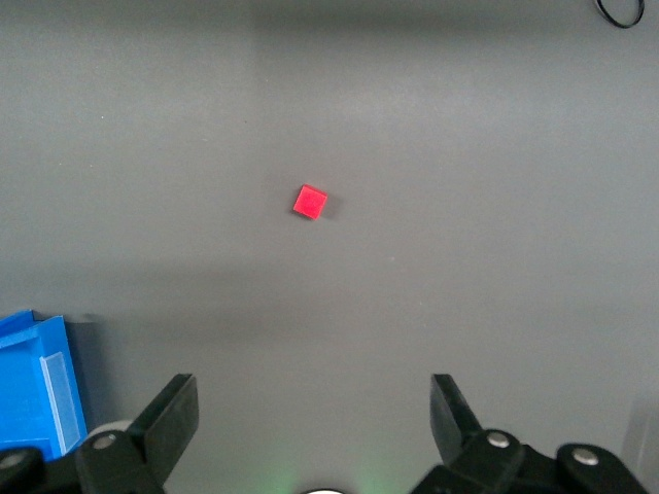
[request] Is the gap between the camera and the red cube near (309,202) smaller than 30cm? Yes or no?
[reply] no
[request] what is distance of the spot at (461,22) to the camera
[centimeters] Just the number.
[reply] 52.6
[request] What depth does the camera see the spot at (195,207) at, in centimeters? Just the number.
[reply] 57.6
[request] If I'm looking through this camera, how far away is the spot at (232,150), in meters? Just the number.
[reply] 0.559
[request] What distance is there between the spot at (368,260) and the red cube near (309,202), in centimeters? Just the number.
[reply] 13.0
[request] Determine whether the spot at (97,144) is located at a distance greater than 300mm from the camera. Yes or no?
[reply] yes
